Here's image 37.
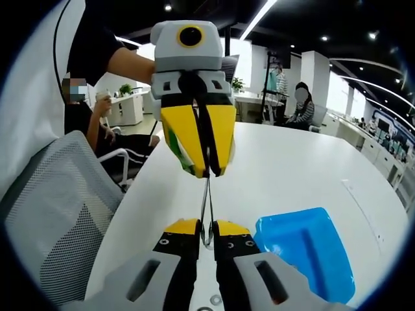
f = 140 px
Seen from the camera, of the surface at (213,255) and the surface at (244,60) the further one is the surface at (244,60).
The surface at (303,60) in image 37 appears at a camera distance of 2.59 meters.
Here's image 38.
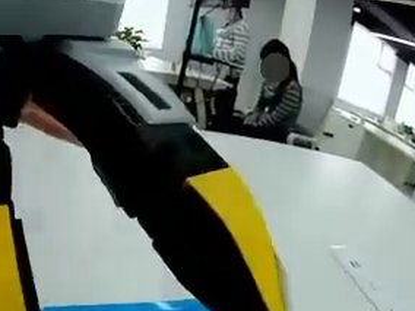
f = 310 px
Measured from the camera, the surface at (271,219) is 0.42 meters away.
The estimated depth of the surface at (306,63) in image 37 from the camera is 2.54 meters.
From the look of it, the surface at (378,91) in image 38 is 5.11 meters from the camera.
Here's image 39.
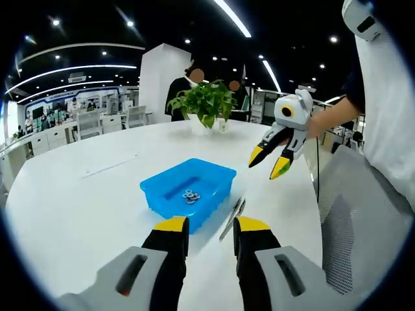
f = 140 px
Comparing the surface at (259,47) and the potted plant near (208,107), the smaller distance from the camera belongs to the potted plant near (208,107).
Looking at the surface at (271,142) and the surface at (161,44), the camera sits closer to the surface at (271,142).
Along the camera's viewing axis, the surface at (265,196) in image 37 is 0.24 meters out.
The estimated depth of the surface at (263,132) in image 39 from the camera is 1.09 meters.
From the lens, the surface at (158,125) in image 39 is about 1.13 meters away.
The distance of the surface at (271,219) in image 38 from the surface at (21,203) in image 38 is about 0.33 meters.
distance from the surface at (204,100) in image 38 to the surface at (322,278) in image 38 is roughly 2.09 meters
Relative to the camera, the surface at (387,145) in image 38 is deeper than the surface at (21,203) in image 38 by 2.50 meters.
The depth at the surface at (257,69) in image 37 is 3.42 meters.
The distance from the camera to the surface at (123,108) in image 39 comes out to 2.98 meters.
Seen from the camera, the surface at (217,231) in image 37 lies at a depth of 0.09 meters.
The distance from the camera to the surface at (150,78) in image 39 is 2.86 meters.
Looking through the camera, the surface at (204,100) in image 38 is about 2.33 meters away.
